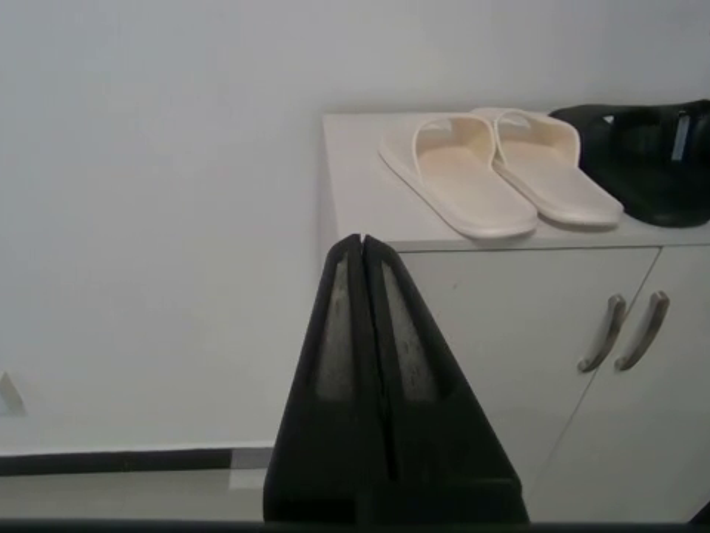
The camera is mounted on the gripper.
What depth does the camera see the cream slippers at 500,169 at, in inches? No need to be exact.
17 inches
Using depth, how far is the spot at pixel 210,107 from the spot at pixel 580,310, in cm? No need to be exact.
44 centimetres
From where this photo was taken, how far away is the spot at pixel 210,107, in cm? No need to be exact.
54 centimetres
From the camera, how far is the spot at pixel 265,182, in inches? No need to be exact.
24 inches
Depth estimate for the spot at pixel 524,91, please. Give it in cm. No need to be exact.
59 centimetres
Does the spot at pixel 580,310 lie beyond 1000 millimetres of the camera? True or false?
false
